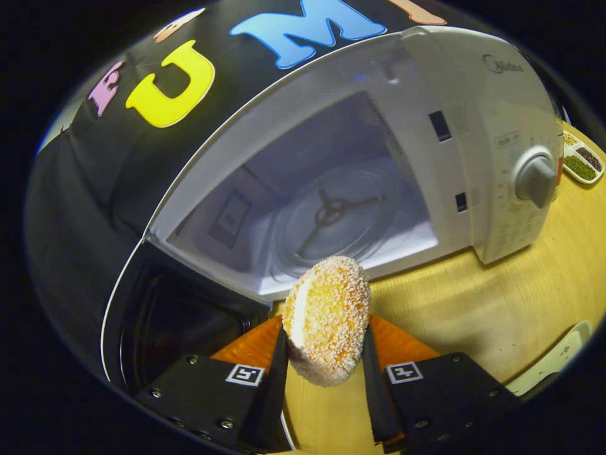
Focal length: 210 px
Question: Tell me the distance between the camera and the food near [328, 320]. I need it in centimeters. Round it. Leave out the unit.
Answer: 11

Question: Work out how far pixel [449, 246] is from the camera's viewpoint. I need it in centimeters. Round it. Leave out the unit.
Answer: 17

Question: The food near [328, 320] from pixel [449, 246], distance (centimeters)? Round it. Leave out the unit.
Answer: 15

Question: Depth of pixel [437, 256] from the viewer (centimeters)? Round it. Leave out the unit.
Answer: 18

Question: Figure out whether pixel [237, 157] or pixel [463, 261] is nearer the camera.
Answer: pixel [237, 157]

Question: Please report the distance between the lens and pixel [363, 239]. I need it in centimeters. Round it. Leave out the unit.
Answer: 24

